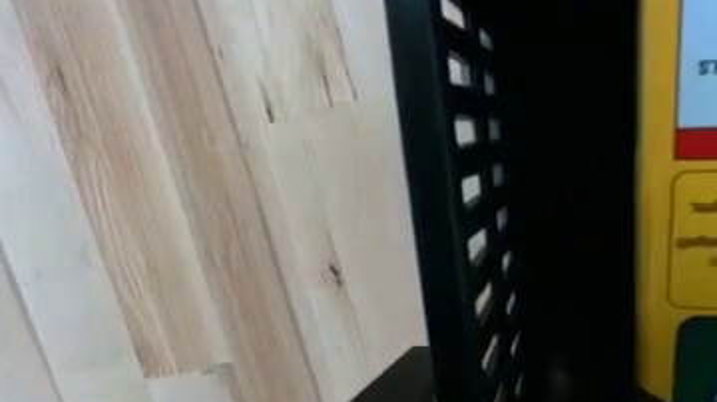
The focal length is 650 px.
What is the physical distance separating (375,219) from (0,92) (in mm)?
171

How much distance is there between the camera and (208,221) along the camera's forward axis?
0.294m

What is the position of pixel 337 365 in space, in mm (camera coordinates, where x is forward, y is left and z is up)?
(293, 9, -75)

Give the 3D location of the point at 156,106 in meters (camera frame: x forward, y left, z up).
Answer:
(0.292, 0.085, 0.039)

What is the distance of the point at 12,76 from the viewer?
30.1 cm

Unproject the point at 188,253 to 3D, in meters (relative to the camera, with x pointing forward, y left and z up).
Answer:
(0.298, 0.075, -0.024)

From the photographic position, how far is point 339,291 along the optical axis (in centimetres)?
28.9

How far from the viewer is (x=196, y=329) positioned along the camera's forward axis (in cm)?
30.2

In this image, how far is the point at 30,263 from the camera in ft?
1.021

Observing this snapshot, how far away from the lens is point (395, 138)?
27.6cm

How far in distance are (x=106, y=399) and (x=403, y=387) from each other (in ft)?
0.887

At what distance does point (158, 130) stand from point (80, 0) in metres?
0.060

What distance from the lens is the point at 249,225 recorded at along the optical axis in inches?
11.48

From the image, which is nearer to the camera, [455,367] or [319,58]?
[455,367]

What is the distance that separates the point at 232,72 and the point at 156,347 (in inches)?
5.10

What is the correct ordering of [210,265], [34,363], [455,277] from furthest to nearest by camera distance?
[34,363] → [210,265] → [455,277]

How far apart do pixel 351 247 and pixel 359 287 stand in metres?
0.018

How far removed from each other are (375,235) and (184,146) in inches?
3.57

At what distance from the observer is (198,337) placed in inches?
11.90

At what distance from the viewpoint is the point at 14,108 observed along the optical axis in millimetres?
303

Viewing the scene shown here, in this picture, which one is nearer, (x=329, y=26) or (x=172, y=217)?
(x=329, y=26)

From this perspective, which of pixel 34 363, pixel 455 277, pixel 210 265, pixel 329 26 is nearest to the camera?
pixel 455 277

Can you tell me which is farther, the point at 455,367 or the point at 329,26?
the point at 329,26
